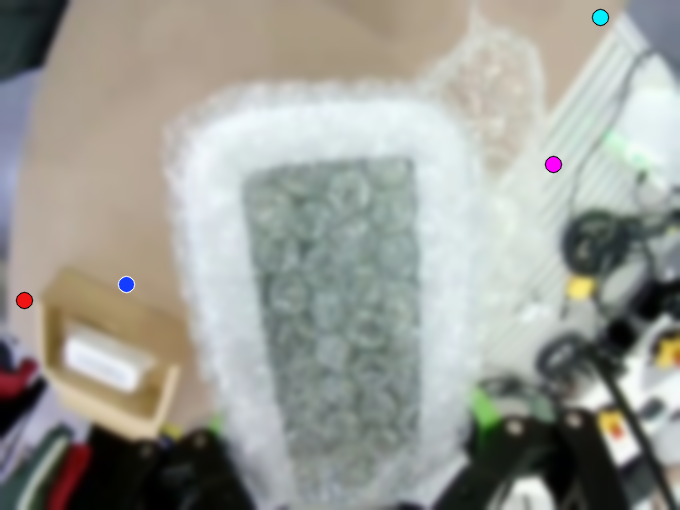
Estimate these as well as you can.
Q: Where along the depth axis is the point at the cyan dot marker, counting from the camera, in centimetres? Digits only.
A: 34.9
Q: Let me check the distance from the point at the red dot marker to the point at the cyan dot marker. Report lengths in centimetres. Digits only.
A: 102.2
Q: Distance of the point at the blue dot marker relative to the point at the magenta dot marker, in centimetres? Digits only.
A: 73.3
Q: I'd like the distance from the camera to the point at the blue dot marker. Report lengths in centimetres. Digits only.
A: 52.6
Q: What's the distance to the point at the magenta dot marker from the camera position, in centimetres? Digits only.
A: 59.7
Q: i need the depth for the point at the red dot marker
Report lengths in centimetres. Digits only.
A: 53.4
